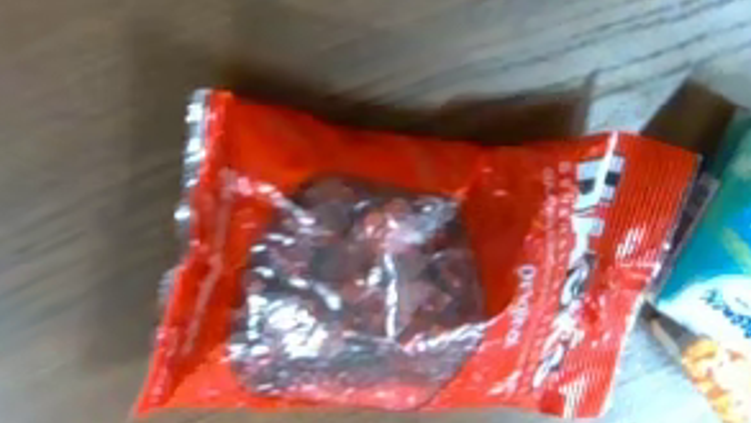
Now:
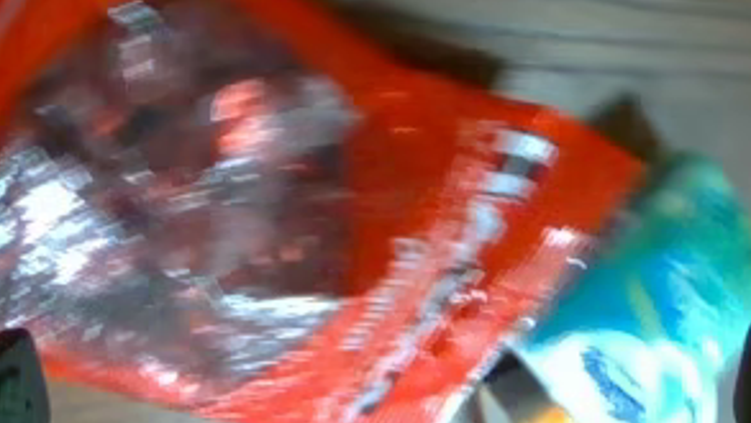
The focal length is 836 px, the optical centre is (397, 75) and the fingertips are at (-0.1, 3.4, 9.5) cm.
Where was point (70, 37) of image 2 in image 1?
[259, 226]
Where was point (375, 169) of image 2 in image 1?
[485, 226]
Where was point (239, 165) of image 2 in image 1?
[388, 260]
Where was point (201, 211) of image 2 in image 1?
[374, 295]
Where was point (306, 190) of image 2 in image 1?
[439, 258]
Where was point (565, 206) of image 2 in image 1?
[644, 202]
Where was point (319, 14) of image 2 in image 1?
[406, 147]
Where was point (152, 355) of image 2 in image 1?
[380, 384]
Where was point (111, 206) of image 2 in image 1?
[320, 310]
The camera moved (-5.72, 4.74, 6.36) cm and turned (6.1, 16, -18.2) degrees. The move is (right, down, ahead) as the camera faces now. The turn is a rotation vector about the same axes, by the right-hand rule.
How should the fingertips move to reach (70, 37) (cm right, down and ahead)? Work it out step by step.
Same point in image 1: (259, 226)
Lens distortion: small
Without the rotation = (259, 226) rotated by (-6.1, -16, 18.2) degrees = (-65, 242)
Shift in y = 242 - 37 = 205 px
Pixels from centre = 242 - 75 = 167 px
Depth = (focal length · move down - pixels from centre · move ahead) / shift = (836 · 4.74 - 167 · 6.36) / 205 = (3962.64 - 1062.12) / 205 = 2900.52 / 205 = 14.1 cm
Right of the camera = (x - centre x) · depth / focal length = (70 - 397) · 14.1 / 836 = -5.5 cm
Down from the camera = (y - centre y) · depth / focal length = (37 - 75) · 14.1 / 836 = -0.6 cm
Offset = (right, down, depth) - fingertips = (-5.5, -0.6, 14.1) - (-0.1, 3.4, 9.5) = (-5.4, -4.0, 4.6) cm
If I closed now, would that point be between the fingertips? no
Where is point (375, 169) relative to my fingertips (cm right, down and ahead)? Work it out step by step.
Same point in image 1: (485, 226)
Lens distortion: small
Without the rotation = (485, 226) rotated by (-6.1, -16, 18.2) degrees = (184, 306)
Shift in x = 184 - 375 = -191 px
Pixels from centre = 184 - 397 = -213 px
Depth = (focal length · move right - pixels from centre · move ahead) / shift = (836 · (-5.72) - (-213) · 6.36) / (-191) = (-4781.92 - (-1354.68)) / (-191) = -3427.24 / (-191) = 17.9 cm
Right of the camera = (x - centre x) · depth / focal length = (375 - 397) · 17.9 / 836 = -0.5 cm
Down from the camera = (y - centre y) · depth / focal length = (169 - 75) · 17.9 / 836 = 2.0 cm
Offset = (right, down, depth) - fingertips = (-0.5, 2.0, 17.9) - (-0.1, 3.4, 9.5) = (-0.4, -1.4, 8.4) cm
If I closed now, would that point be between the fingertips? no
